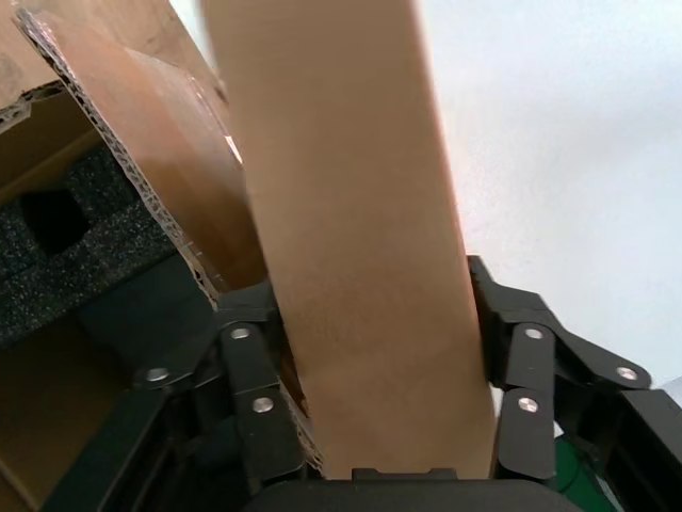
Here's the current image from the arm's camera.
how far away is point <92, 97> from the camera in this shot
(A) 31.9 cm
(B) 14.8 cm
B
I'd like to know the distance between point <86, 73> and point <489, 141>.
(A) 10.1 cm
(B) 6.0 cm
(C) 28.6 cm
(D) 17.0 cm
C
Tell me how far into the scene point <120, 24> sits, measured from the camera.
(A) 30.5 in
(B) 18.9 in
A
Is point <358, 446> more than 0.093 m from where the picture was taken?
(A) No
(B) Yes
B
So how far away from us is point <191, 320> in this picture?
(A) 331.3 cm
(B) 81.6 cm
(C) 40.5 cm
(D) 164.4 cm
C
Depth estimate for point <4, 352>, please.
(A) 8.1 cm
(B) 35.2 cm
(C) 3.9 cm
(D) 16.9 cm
B
